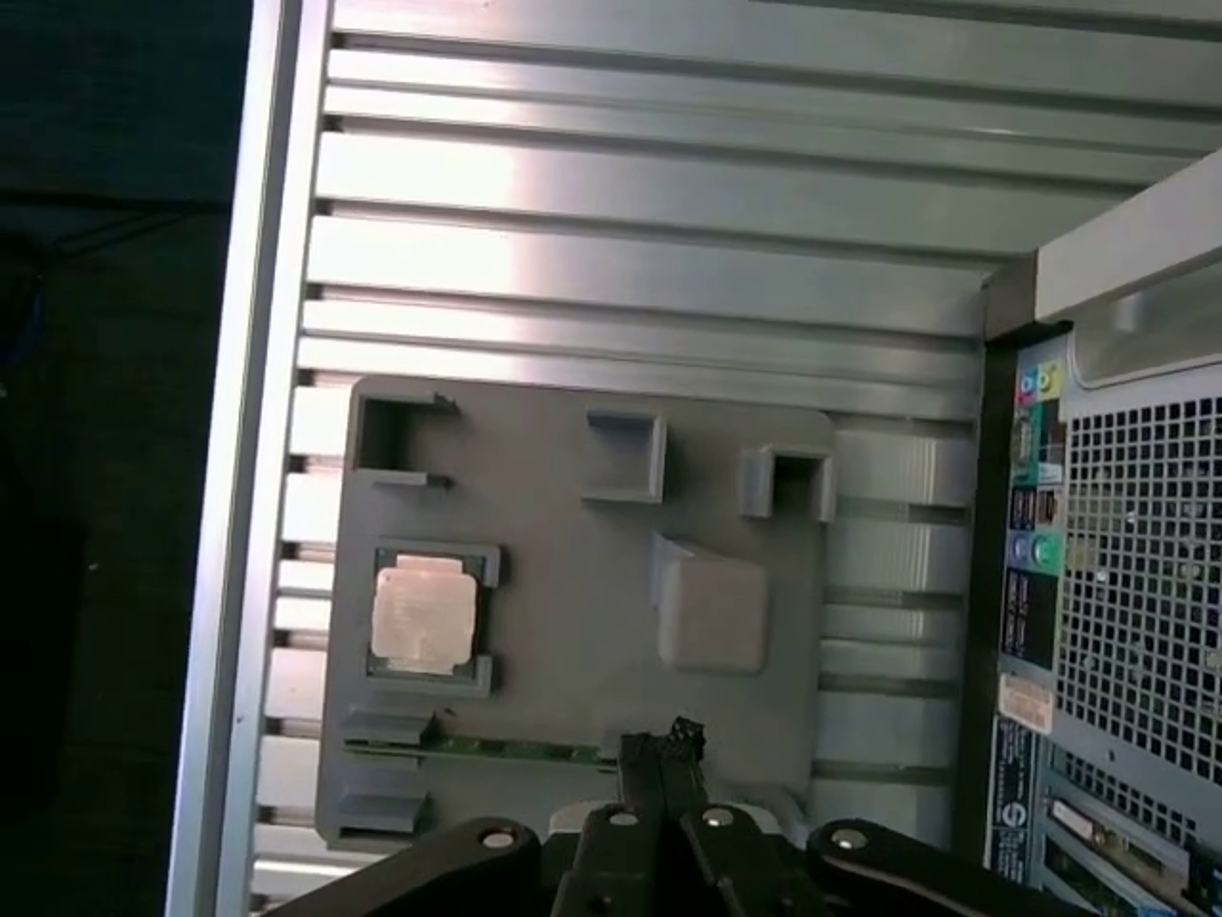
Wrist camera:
Compare the depth of the tall grey post @ (711,608) and the cpu @ (424,616). Which is farther? Answer: The cpu.
Along the viewing direction, how far away is the holder @ (556,554)? No need to be exact. Answer: 33 cm.
From this photo, how wide is the tall grey post @ (711,608)? No need to be exact. Answer: 3 cm.
The holder @ (556,554) to the cpu @ (424,616), how far? No need to be exact. Answer: 6 cm.
Estimate the distance between the camera and the long green memory stick @ (518,751). No need to be exact. Answer: 32 cm.
